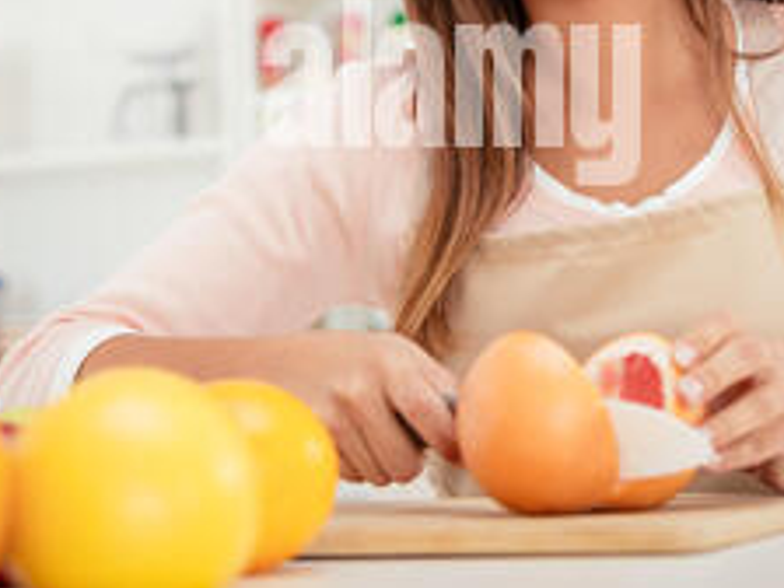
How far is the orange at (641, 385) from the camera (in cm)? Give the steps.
Opposite edges: (632, 334), (660, 507)
Actual size: about 7.3 cm
Size in the image = sqrt((660 - 632)^2 + (507 - 334)^2) = 175 px
Focal length: about 1770 px
Distance from the camera = focal length * actual size / size in the image = 1770 * 7.3 / 175 = 73.8 cm
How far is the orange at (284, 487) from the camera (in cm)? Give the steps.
Opposite edges: (233, 379), (275, 568)
Actual size: about 6.1 cm
Size in the image = sqrt((275 - 233)^2 + (568 - 379)^2) = 194 px
Distance from the camera = focal length * actual size / size in the image = 1770 * 6.1 / 194 = 55.7 cm
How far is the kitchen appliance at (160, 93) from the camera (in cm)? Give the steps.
Opposite edges: (155, 48), (155, 138)
Actual size: about 16.4 cm
Size in the image = 138 - 48 = 90 px
Distance from the camera = focal length * actual size / size in the image = 1770 * 16.4 / 90 = 322.5 cm
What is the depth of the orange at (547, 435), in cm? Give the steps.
Opposite edges: (536, 333), (536, 515)
Actual size: about 6.9 cm
Size in the image = 515 - 333 = 182 px
Distance from the camera = focal length * actual size / size in the image = 1770 * 6.9 / 182 = 67.1 cm
